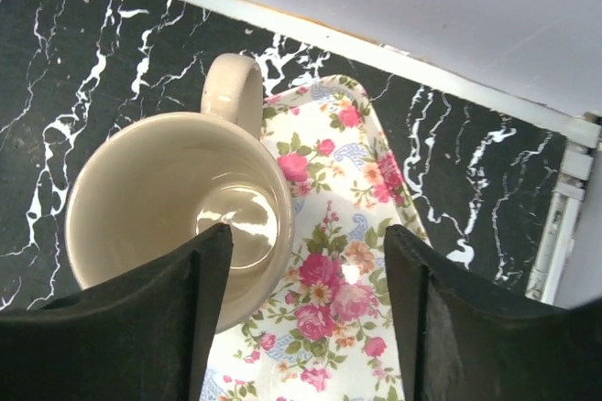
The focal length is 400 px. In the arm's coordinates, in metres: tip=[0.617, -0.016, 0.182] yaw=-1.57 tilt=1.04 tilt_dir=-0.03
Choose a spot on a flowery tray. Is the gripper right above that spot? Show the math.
Flowery tray: at (311, 351)
Where the gripper would land: (304, 241)
Offset right in the image ≈ 0.004 m
Offset up in the image ≈ -0.079 m
Image right, in the arm's axes = (cos(yaw), sin(yaw)) = (cos(-1.57), sin(-1.57)) = (0.001, -1.000)
Image up, in the arm's axes = (-sin(yaw), cos(yaw)) = (1.000, 0.001)
Move = offset right × image right + offset up × image up = 0.004 × (0.001, -1.000) + (-0.079) × (1.000, 0.001) = (-0.079, -0.004) m
Target = tip + move = (0.617, -0.016) + (-0.079, -0.004) = (0.538, -0.020) m
Length of the move = √((-0.079)² + (-0.004)²) = 0.079 m
Lined up (within 0.02 m)? 0.079 ≥ 0.02, so no
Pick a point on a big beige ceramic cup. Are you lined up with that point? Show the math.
Big beige ceramic cup: at (184, 174)
Where the gripper would land: (304, 241)
Offset right in the image ≈ -0.067 m
Offset up in the image ≈ 0.036 m
Image right, in the arm's axes = (cos(yaw), sin(yaw)) = (cos(-1.57), sin(-1.57)) = (0.001, -1.000)
Image up, in the arm's axes = (-sin(yaw), cos(yaw)) = (1.000, 0.001)
Move = offset right × image right + offset up × image up = -0.067 × (0.001, -1.000) + 0.036 × (1.000, 0.001) = (0.036, 0.067) m
Target = tip + move = (0.617, -0.016) + (0.036, 0.067) = (0.653, 0.051) m
Length of the move = √(0.036² + 0.067²) = 0.076 m
Lined up (within 0.02 m)? 0.076 ≥ 0.02, so no
